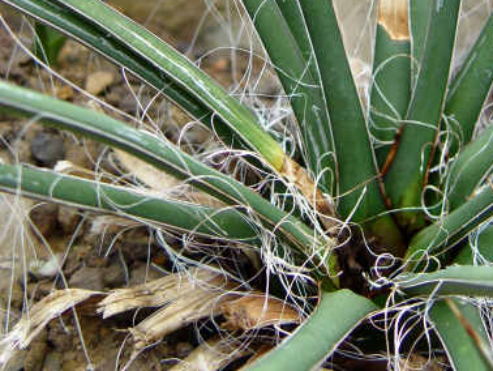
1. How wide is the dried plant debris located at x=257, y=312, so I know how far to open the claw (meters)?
Side to side, the width of the dried plant debris located at x=257, y=312 is about 0.015 m.
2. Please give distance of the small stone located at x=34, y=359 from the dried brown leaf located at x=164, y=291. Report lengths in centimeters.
distance from the small stone located at x=34, y=359 to the dried brown leaf located at x=164, y=291 is roughly 6.1 cm
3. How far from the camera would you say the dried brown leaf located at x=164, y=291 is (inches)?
From the lens, the dried brown leaf located at x=164, y=291 is about 21.1 in away.
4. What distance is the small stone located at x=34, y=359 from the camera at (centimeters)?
Measured from the camera, the small stone located at x=34, y=359 is 52.3 cm away.
